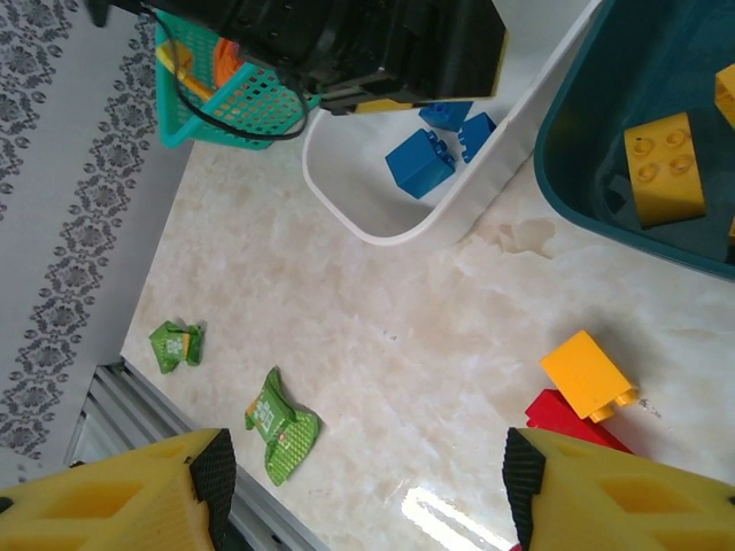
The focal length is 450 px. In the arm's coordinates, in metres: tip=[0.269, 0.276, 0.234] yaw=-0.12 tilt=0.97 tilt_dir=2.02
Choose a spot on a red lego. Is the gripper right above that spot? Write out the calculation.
Red lego: at (549, 412)
Going straight down, the gripper lands at: (597, 433)
Error right in the picture ≈ -0.021 m
Error up in the picture ≈ 0.012 m
Picture right, in the arm's axes = (cos(yaw), sin(yaw)) = (cos(-0.12), sin(-0.12)) = (0.993, -0.120)
Picture up, in the arm's axes = (-sin(yaw), cos(yaw)) = (0.120, 0.993)
Move = error right · picture right + error up · picture up = -0.021 · (0.993, -0.120) + 0.012 · (0.120, 0.993) = (-0.019, 0.014) m
New position = tip + move = (0.269, 0.276) + (-0.019, 0.014) = (0.250, 0.290) m
Length of the move = √((-0.019)² + 0.014²) = 0.024 m
Lined up (within 0.02 m)? 0.024 ≥ 0.02, so no
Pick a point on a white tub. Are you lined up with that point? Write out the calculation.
White tub: at (346, 149)
Going straight down, the gripper lands at: (597, 433)
Error right in the picture ≈ -0.169 m
Error up in the picture ≈ 0.240 m
Picture right, in the arm's axes = (cos(yaw), sin(yaw)) = (cos(-0.12), sin(-0.12)) = (0.993, -0.120)
Picture up, in the arm's axes = (-sin(yaw), cos(yaw)) = (0.120, 0.993)
Move = error right · picture right + error up · picture up = -0.169 · (0.993, -0.120) + 0.240 · (0.120, 0.993) = (-0.139, 0.259) m
New position = tip + move = (0.269, 0.276) + (-0.139, 0.259) = (0.130, 0.535) m
Length of the move = √((-0.139)² + 0.259²) = 0.294 m
Lined up (within 0.02 m)? 0.294 ≥ 0.02, so no
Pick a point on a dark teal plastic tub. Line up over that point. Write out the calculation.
Dark teal plastic tub: at (651, 56)
Going straight down, the gripper lands at: (597, 433)
Error right in the picture ≈ 0.064 m
Error up in the picture ≈ 0.225 m
Picture right, in the arm's axes = (cos(yaw), sin(yaw)) = (cos(-0.12), sin(-0.12)) = (0.993, -0.120)
Picture up, in the arm's axes = (-sin(yaw), cos(yaw)) = (0.120, 0.993)
Move = error right · picture right + error up · picture up = 0.064 · (0.993, -0.120) + 0.225 · (0.120, 0.993) = (0.091, 0.216) m
New position = tip + move = (0.269, 0.276) + (0.091, 0.216) = (0.360, 0.492) m
Length of the move = √(0.091² + 0.216²) = 0.234 m
Lined up to begin with (within 0.02 m)? 0.234 ≥ 0.02, so no
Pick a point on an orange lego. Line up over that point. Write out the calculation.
Orange lego: at (580, 370)
Going straight down, the gripper lands at: (597, 433)
Error right in the picture ≈ -0.001 m
Error up in the picture ≈ 0.033 m
Picture right, in the arm's axes = (cos(yaw), sin(yaw)) = (cos(-0.12), sin(-0.12)) = (0.993, -0.120)
Picture up, in the arm's axes = (-sin(yaw), cos(yaw)) = (0.120, 0.993)
Move = error right · picture right + error up · picture up = -0.001 · (0.993, -0.120) + 0.033 · (0.120, 0.993) = (0.003, 0.033) m
New position = tip + move = (0.269, 0.276) + (0.003, 0.033) = (0.272, 0.309) m
Length of the move = √(0.003² + 0.033²) = 0.033 m
Lined up to begin with (within 0.02 m)? 0.033 ≥ 0.02, so no
